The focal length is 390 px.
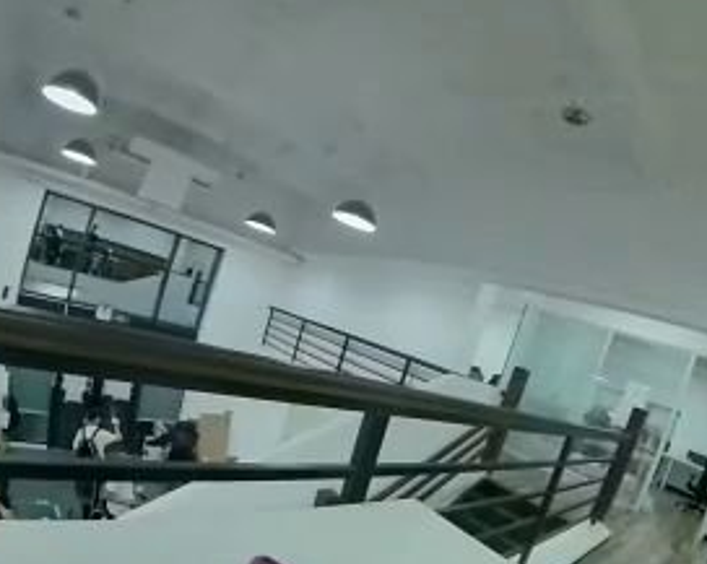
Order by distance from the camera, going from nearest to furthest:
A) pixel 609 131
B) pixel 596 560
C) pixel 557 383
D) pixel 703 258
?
pixel 596 560, pixel 703 258, pixel 609 131, pixel 557 383

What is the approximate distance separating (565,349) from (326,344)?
4255 millimetres

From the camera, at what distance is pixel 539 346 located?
5915 mm

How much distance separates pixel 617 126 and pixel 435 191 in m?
3.032

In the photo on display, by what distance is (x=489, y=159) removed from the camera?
200.63 inches

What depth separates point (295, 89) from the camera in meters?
5.163

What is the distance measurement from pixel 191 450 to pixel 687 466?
8.950 m

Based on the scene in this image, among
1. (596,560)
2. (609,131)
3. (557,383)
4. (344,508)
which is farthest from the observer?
(557,383)

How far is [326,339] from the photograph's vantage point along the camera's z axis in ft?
24.782

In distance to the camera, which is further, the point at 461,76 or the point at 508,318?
the point at 508,318

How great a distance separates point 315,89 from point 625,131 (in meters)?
3.472

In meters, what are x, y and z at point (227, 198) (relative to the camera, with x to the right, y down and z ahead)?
(-2.343, -1.579, 8.035)

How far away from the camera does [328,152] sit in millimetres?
6410

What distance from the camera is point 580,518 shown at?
281.1 centimetres

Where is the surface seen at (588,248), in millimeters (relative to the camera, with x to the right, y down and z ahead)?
(2592, -542, 4100)

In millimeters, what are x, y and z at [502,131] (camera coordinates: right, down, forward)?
(1567, -1808, 4459)

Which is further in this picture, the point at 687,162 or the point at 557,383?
the point at 557,383

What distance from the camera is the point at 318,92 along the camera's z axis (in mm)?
5082

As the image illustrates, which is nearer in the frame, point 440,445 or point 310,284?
point 440,445

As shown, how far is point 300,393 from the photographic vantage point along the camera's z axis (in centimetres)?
86.2

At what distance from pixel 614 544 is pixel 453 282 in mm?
4286

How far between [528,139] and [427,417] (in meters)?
4.233

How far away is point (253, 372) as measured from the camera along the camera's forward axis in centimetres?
79.6
